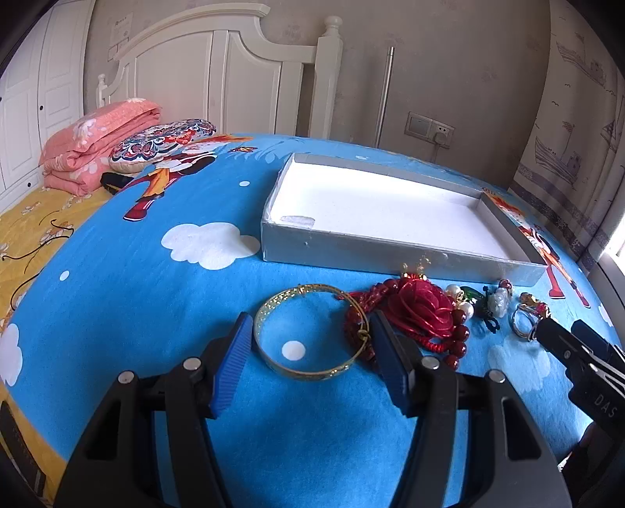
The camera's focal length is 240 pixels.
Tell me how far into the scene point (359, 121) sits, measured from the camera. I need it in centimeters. 74.4 centimetres.
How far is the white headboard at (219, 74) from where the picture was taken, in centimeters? 69.5 centimetres.
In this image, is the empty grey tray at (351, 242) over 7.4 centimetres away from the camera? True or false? True.
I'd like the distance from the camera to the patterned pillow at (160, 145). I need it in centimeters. 50.1 centimetres.
